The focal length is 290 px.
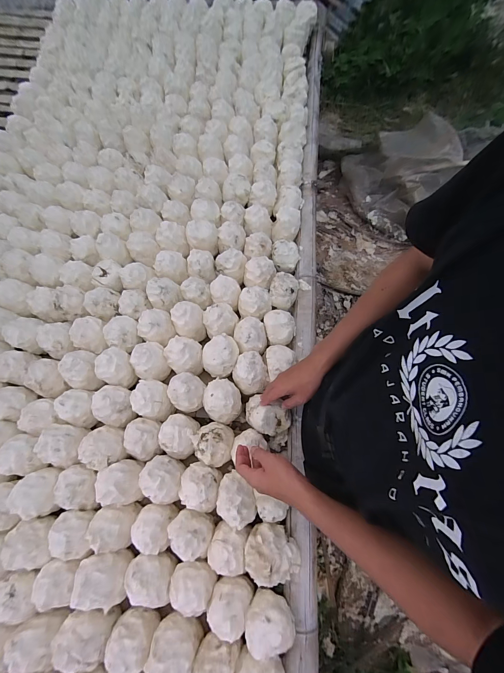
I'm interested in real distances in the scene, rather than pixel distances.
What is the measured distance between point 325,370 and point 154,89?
1.04m

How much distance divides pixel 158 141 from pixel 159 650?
120.3cm

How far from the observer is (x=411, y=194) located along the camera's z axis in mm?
1410

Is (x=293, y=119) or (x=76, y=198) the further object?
(x=293, y=119)

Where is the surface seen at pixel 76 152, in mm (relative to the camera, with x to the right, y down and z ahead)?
(-527, -552, 860)

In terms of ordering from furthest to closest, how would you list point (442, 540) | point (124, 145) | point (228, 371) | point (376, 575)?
point (124, 145) → point (228, 371) → point (376, 575) → point (442, 540)

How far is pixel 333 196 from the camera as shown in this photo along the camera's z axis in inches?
62.57

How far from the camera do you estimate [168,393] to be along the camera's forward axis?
63.4 cm

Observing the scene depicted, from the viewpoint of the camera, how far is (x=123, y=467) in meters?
0.58

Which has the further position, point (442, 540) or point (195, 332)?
point (195, 332)

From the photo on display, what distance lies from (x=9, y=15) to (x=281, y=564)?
6.567 ft

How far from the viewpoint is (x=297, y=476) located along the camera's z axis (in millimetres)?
451

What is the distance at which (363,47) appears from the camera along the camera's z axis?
1.74 metres

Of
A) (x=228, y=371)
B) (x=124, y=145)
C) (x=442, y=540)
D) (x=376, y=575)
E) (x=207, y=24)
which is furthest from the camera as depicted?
(x=207, y=24)

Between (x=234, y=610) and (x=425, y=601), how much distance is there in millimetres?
343

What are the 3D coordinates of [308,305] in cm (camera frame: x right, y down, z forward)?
(14.3, -7.8, 72.8)

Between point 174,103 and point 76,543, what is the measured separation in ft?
3.92

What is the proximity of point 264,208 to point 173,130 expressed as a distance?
41.6cm

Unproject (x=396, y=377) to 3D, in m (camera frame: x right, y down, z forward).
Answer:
(0.137, 0.038, 0.270)

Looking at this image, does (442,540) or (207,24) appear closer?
(442,540)

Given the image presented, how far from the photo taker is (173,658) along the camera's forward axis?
473mm

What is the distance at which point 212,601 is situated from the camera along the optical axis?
0.51 metres

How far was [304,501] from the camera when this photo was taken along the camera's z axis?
424 mm
